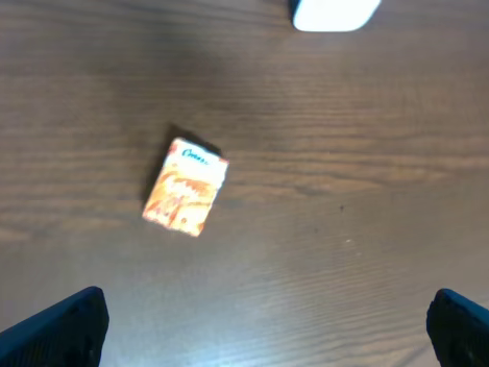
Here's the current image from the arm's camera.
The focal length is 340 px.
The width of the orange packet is 2.0 inches.
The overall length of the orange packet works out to 3.0 inches.
